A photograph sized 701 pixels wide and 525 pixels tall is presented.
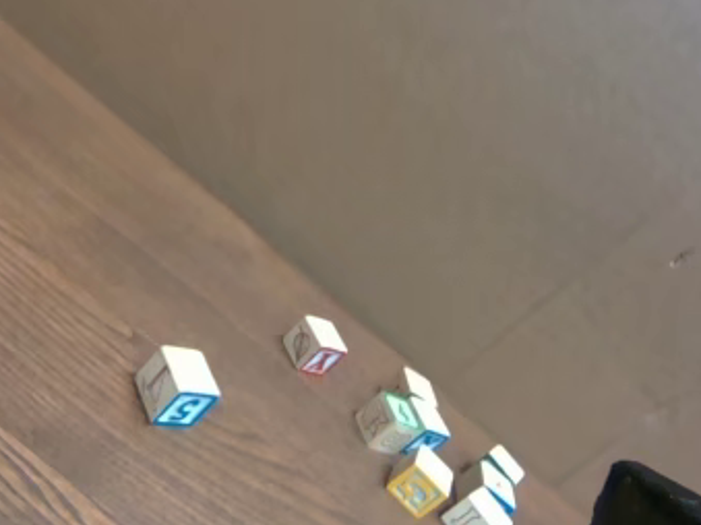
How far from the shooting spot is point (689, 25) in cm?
55.9

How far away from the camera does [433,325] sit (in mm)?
665

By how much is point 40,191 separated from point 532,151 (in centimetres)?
40.2

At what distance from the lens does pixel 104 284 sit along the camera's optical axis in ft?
1.316

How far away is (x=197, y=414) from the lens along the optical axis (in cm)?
35.6

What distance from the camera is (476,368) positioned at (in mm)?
674

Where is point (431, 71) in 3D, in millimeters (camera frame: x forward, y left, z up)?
(591, -65, 163)

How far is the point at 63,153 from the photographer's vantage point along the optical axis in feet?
1.591

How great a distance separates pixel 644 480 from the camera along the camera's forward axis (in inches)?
3.61

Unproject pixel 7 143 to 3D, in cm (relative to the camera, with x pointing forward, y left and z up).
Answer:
(43.8, 24.0, 8.4)

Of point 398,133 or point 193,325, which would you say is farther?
point 398,133

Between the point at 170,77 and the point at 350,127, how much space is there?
0.582 feet

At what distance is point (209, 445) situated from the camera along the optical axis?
0.365 meters

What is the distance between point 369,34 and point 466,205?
173mm

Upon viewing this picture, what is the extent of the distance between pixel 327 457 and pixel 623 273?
33.0cm

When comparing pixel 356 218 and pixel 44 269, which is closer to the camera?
pixel 44 269

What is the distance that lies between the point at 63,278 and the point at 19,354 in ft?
0.255

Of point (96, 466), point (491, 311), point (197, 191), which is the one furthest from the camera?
point (491, 311)

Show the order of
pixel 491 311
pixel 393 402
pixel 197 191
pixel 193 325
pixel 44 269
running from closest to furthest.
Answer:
1. pixel 44 269
2. pixel 193 325
3. pixel 393 402
4. pixel 197 191
5. pixel 491 311

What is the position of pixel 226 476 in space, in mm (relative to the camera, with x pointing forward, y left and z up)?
(356, 67, -116)

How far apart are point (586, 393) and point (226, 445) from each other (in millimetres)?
408

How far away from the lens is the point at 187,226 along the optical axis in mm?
544

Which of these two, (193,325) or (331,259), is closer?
(193,325)
